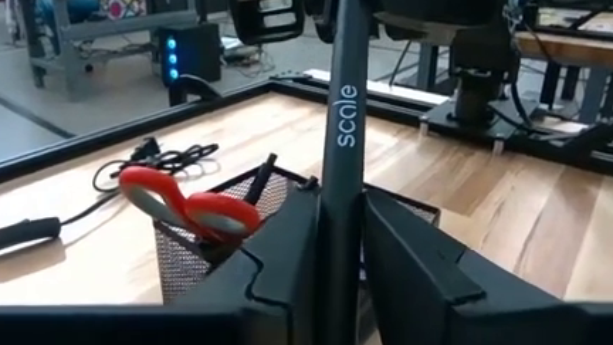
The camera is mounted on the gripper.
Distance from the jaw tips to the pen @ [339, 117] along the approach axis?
The pen @ [339, 117]: 0.010 metres.
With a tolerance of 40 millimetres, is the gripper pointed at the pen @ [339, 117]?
yes
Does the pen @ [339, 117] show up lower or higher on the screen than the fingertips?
The pen @ [339, 117] is higher in the 2D image.
